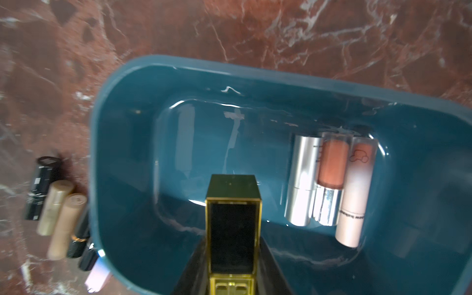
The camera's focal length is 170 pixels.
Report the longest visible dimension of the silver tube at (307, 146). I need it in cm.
Probably 7.4 centimetres.
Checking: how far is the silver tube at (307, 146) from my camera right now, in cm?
Its depth is about 13.7 centimetres.
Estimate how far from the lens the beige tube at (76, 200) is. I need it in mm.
Its depth is about 191 millimetres.
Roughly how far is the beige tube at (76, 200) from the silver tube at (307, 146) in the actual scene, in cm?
Roughly 25.4 centimetres.
